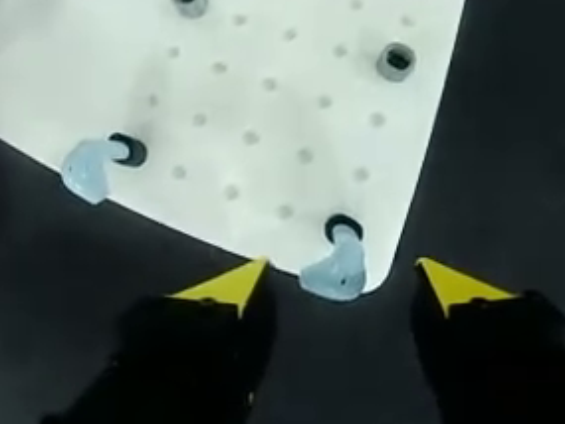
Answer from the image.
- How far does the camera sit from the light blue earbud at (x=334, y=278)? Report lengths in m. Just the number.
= 0.111
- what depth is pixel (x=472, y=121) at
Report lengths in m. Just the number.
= 0.144
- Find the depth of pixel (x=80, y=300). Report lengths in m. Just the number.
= 0.158
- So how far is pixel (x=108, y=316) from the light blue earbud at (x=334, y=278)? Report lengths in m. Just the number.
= 0.099
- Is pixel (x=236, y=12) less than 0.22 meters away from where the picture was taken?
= yes
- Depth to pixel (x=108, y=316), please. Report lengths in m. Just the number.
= 0.157
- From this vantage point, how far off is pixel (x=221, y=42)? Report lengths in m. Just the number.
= 0.146
